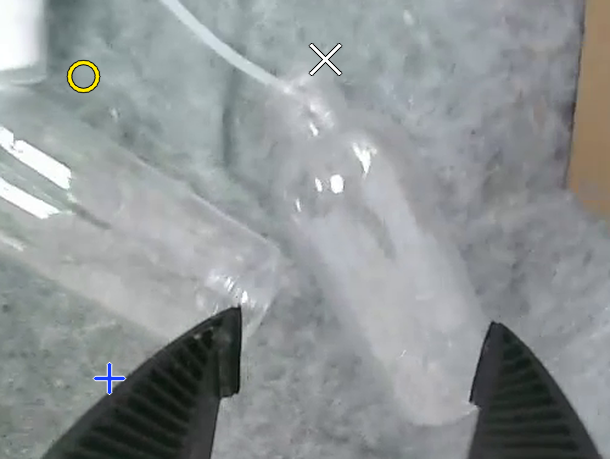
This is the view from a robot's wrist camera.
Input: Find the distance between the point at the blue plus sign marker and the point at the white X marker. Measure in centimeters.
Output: 12.9
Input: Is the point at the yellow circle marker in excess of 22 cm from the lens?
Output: no
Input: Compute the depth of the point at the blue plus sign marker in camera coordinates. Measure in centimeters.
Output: 19.0
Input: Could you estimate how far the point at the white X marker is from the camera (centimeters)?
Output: 16.2
